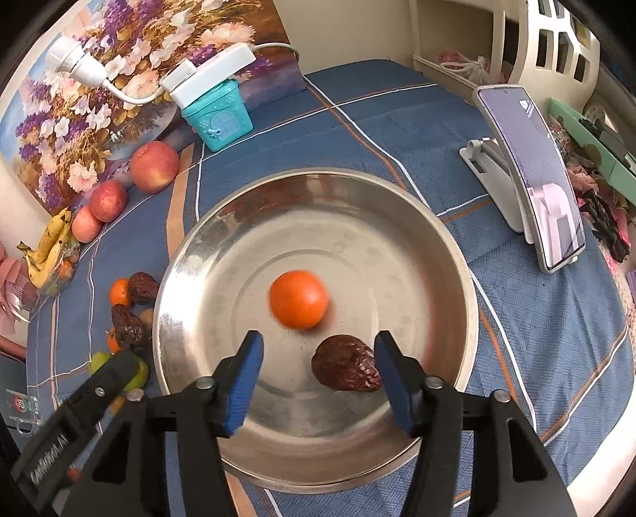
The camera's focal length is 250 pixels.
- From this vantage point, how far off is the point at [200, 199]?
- About 24.2 cm.
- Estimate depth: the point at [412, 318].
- About 15.3 cm.
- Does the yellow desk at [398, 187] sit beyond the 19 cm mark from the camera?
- Not in the image.
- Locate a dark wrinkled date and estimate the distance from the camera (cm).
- [346, 368], 12.6 cm
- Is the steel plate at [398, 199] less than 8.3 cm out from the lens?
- No.
